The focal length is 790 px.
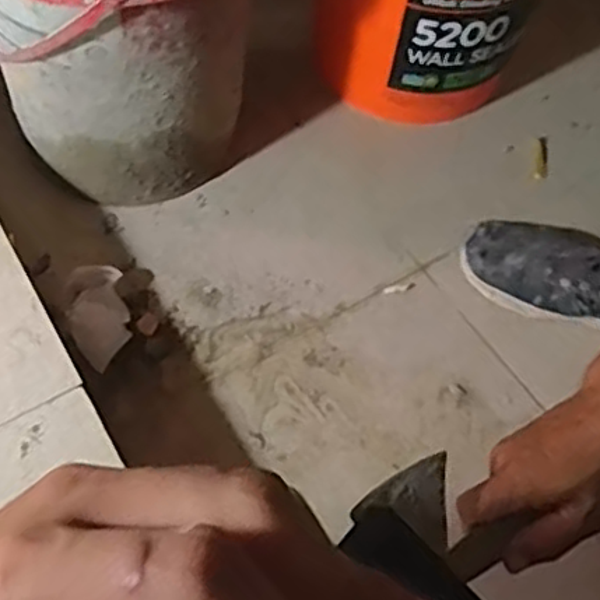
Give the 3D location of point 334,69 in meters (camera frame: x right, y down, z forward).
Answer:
(0.046, -0.309, 1.046)

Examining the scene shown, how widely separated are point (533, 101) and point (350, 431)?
52.7cm

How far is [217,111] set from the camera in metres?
0.863

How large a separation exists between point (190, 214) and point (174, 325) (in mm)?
149

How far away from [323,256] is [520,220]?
0.244m

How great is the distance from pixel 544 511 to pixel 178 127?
20.03 inches

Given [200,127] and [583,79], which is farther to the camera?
[583,79]

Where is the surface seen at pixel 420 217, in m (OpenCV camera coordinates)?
(0.140, -0.100, 0.949)

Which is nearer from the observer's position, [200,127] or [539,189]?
[200,127]

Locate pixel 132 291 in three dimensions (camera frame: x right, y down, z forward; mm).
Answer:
(-184, -10, 858)

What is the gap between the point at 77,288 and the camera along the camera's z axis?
81.0cm

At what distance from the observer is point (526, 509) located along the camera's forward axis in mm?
564

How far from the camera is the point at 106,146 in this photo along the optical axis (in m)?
0.821

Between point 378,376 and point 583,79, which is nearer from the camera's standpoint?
point 378,376

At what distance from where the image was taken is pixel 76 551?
6.45 inches

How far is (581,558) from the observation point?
0.771m

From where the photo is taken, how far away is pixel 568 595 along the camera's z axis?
754 mm

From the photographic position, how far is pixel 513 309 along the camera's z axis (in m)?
0.888

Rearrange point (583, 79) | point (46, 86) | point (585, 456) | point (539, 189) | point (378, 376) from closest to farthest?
point (585, 456) → point (46, 86) → point (378, 376) → point (539, 189) → point (583, 79)

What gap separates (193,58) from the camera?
2.484ft

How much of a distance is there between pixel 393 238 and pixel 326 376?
194mm

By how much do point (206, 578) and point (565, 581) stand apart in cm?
68.5

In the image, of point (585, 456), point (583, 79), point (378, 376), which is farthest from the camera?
point (583, 79)
